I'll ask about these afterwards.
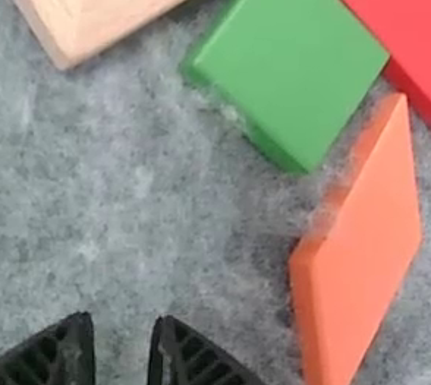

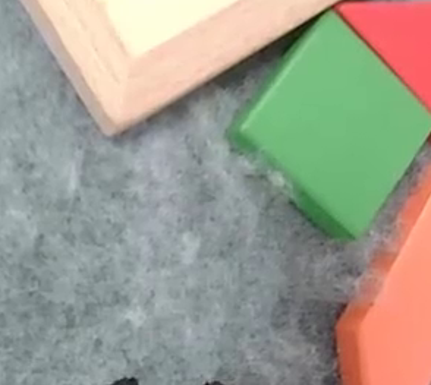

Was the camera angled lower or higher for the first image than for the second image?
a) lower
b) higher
a) lower
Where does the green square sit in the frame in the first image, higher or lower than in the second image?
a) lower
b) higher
b) higher
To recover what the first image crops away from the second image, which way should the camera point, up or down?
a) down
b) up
b) up
